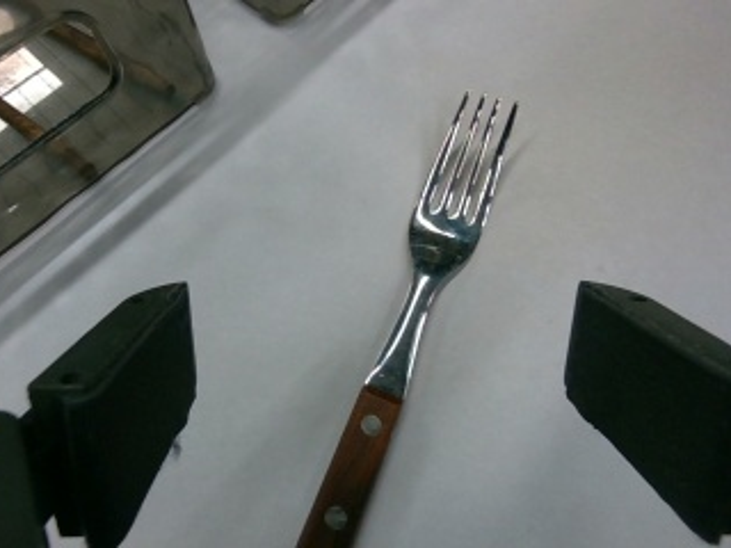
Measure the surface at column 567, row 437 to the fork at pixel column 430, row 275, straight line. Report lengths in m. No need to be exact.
It comes to 0.06 m.
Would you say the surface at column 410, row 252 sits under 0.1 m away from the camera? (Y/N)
N
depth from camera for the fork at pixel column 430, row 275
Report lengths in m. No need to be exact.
Roughly 0.16 m from the viewpoint.
